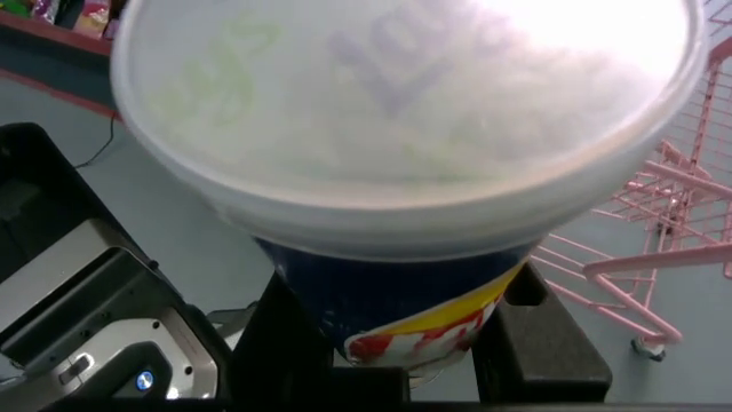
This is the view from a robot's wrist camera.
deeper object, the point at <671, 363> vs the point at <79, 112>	The point at <79, 112>
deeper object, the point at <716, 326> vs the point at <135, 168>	The point at <135, 168>
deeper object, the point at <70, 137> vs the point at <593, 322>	The point at <70, 137>
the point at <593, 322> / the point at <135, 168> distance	161 centimetres
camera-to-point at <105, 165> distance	143 centimetres
